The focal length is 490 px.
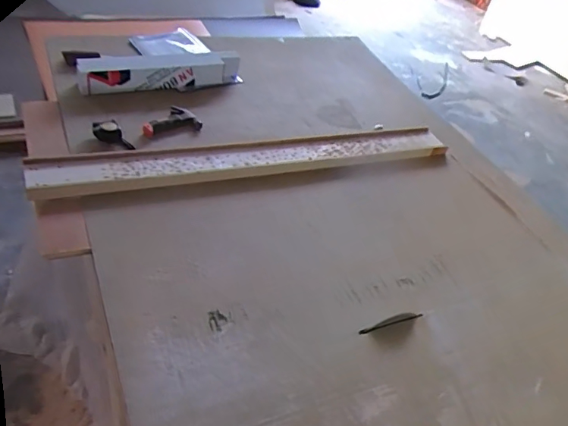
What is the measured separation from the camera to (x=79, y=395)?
147.3 centimetres

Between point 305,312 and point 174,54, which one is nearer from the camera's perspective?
point 305,312

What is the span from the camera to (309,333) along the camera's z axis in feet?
3.003

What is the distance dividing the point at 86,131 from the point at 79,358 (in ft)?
2.445

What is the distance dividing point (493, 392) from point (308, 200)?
58.2cm

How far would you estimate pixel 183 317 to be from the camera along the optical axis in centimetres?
87.7

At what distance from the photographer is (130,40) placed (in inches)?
62.05

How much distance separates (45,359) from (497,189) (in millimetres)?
1461

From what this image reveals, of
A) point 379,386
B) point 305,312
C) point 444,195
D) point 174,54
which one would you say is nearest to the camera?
point 379,386

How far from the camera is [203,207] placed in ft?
3.654

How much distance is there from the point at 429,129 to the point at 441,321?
693 mm

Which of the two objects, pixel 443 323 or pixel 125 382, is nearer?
pixel 125 382

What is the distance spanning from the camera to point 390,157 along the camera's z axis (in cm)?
138.8

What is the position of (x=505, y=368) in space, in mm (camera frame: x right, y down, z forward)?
(423, 298, 936)

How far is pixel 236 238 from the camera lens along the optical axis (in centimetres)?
106.7

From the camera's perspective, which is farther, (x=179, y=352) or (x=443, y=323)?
(x=443, y=323)

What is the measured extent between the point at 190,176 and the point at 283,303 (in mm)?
386

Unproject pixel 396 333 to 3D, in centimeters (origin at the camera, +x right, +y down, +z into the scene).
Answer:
(21.6, 23.2, 94.5)

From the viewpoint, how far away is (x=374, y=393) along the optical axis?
0.848m

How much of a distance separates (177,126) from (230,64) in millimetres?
329

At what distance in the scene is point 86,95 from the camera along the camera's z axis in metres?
1.321

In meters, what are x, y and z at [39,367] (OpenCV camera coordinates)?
(-0.762, 0.480, 1.524)

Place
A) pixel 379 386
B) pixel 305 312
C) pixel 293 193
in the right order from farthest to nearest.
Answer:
pixel 293 193
pixel 305 312
pixel 379 386
